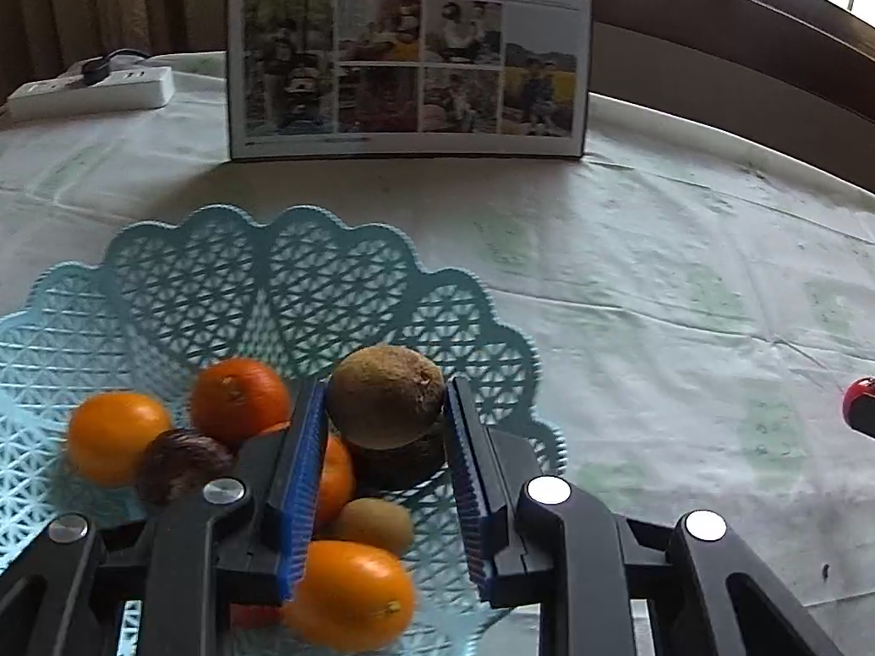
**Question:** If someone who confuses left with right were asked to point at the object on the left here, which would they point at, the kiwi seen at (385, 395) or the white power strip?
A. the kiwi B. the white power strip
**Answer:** A

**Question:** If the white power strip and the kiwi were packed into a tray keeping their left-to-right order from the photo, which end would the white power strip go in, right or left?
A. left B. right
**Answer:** A

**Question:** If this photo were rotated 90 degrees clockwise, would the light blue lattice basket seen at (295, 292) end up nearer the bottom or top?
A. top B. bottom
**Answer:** A

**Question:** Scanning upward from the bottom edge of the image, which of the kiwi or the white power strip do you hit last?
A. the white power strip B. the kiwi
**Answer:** A

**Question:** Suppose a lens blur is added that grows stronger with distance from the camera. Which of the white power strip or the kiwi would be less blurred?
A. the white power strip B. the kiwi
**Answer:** B

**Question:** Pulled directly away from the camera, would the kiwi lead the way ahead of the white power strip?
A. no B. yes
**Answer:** A

